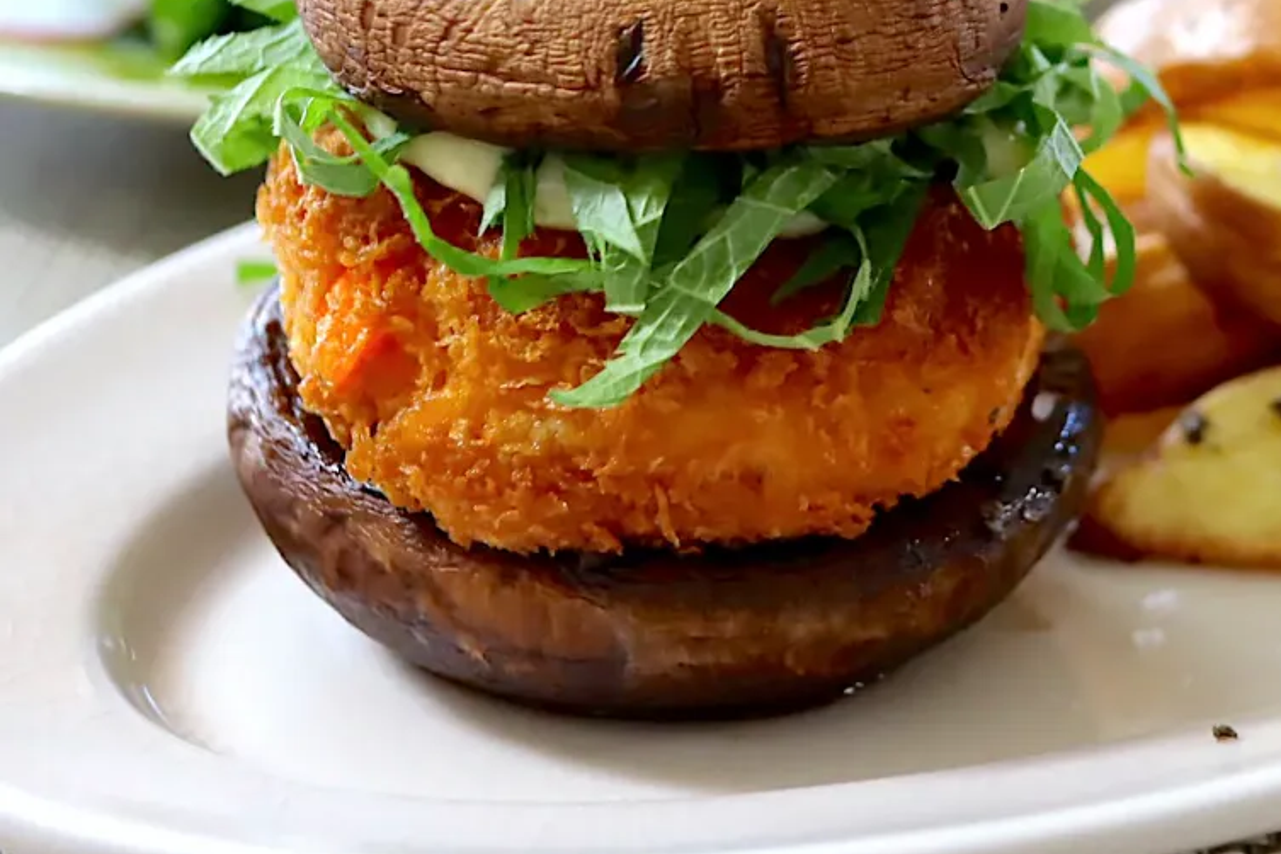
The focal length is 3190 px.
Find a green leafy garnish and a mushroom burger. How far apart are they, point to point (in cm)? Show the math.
Green leafy garnish: at (715, 201), depth ≈ 33.0 cm
Mushroom burger: at (666, 228), depth ≈ 32.6 cm
Difference across the image ≈ 0.6 cm
Depth difference = 33.0 - 32.6 = 0.4 cm
Distance = √(difference across the image² + depth difference²) = √(0.6² + 0.4²) = 0.7 cm
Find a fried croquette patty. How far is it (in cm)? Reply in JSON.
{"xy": [667, 438], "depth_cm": 32.4}
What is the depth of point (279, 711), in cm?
33.9
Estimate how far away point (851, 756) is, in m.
0.336
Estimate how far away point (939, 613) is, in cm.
33.7
